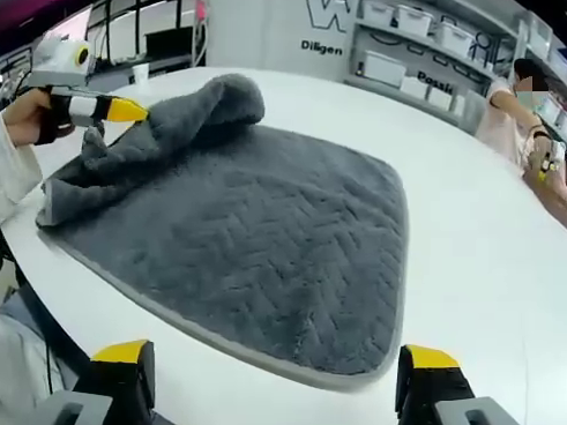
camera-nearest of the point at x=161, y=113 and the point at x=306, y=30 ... The point at x=161, y=113
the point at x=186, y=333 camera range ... 13.3 cm
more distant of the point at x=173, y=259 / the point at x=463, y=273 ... The point at x=463, y=273
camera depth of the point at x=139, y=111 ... 22.2 cm
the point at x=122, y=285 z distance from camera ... 14.8 cm
